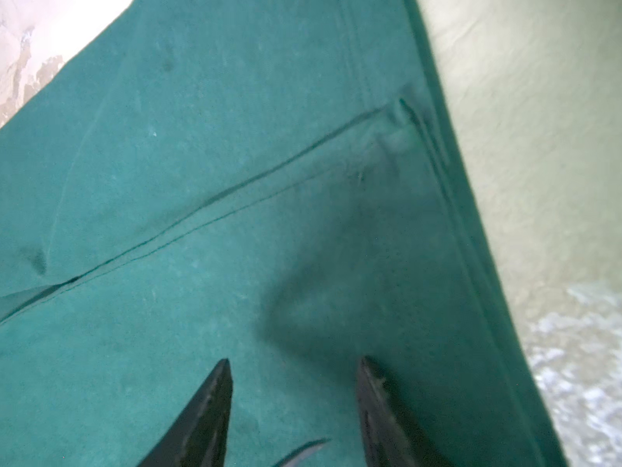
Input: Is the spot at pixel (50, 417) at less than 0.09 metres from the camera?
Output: no
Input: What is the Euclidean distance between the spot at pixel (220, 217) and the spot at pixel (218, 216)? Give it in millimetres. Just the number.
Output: 1
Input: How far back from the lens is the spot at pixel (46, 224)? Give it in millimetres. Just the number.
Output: 161
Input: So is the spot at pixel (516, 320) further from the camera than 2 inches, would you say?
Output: yes
